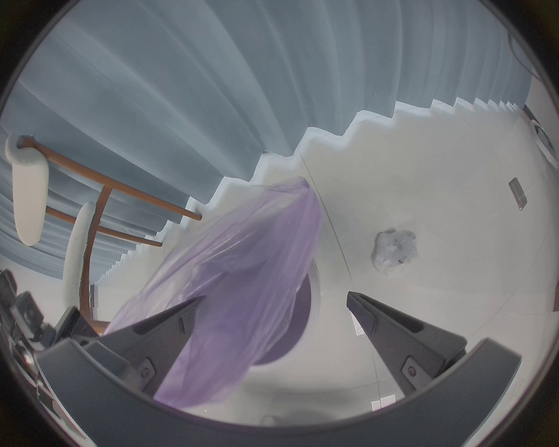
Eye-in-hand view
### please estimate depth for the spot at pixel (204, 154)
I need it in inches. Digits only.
17.5

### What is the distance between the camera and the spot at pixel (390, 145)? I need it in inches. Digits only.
14.7

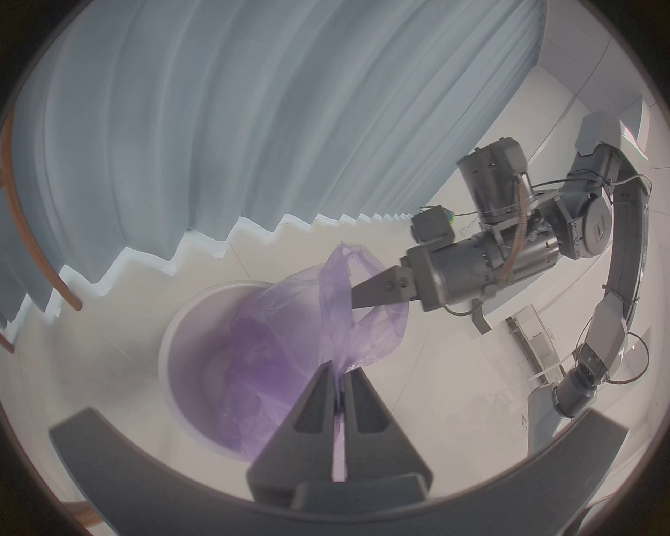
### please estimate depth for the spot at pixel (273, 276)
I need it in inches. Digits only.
21.9

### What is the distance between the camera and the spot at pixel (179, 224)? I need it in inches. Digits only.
14.7

